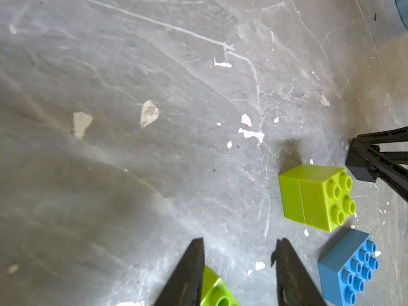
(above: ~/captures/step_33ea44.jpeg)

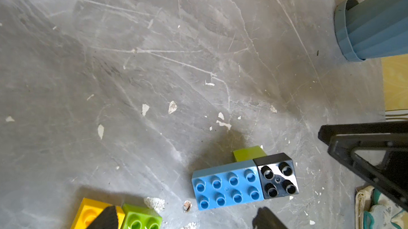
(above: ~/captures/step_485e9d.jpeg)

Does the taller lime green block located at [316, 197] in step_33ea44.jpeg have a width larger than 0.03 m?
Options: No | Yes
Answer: Yes
